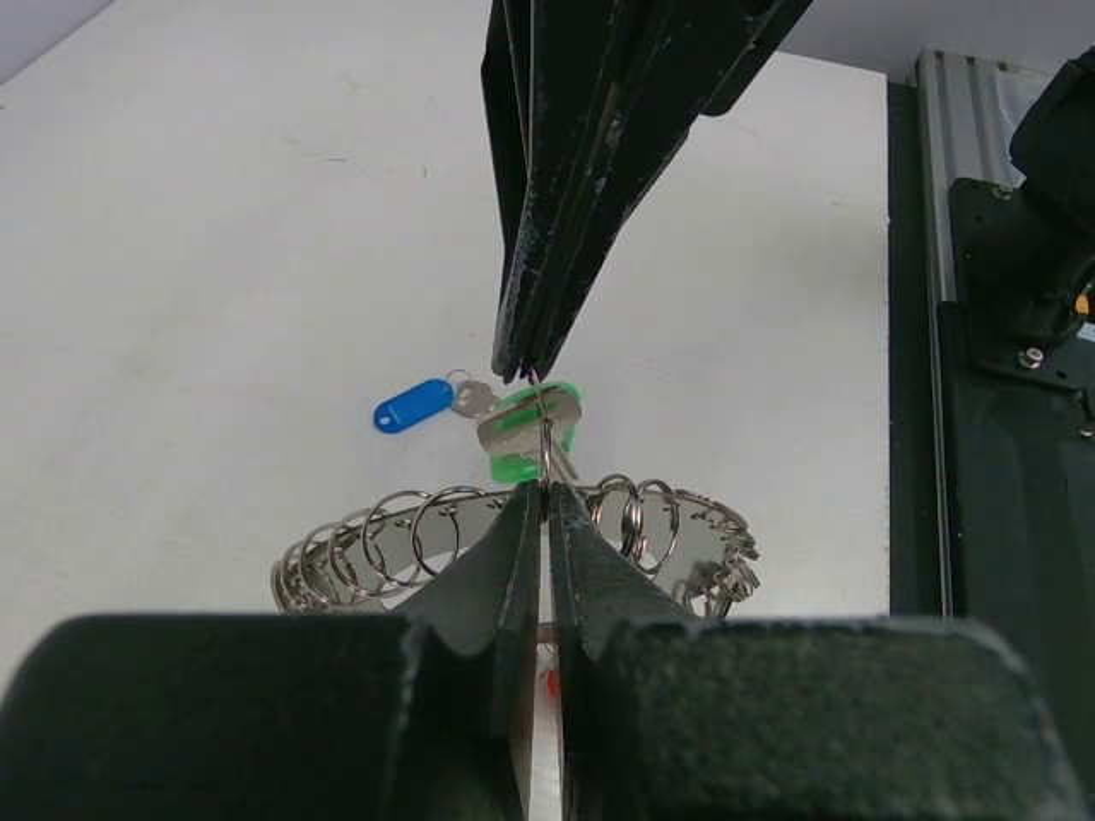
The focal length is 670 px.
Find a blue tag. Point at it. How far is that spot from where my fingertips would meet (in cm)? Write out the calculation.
Where the fingertips would meet: pixel (543, 498), depth: about 14.9 cm
Blue tag: pixel (428, 397), depth: about 38.8 cm
Ahead = object depth - fingertip depth = 38.8 - 14.9 = 23.9 cm
Right of the fingertips: about -6.9 cm
Down from the fingertips: about -3.1 cm
Straight-line distance = sqrt(ahead^2 + right^2 + down^2) = sqrt(23.9^2 + (-6.9)^2 + (-3.1)^2) = 25.1 cm
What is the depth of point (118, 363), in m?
0.394
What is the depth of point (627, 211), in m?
0.122
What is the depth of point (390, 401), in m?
0.385
